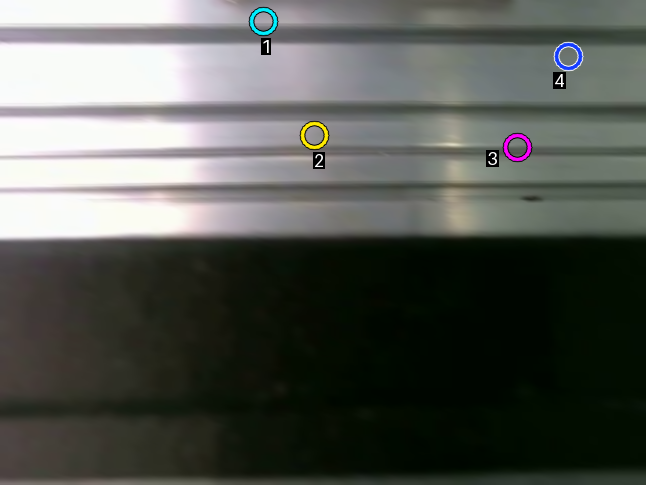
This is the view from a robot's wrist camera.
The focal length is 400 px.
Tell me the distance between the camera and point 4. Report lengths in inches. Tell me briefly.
The distance from the camera to point 4 is 7.8 inches.

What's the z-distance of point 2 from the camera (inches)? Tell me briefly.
The range from the camera to point 2 is 7.8 inches.

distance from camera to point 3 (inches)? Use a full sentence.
As far as I can tell, point 3 is 7.9 inches from the camera.

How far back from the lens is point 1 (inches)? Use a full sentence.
The estimated depth of point 1 from the camera is 7.7 inches.

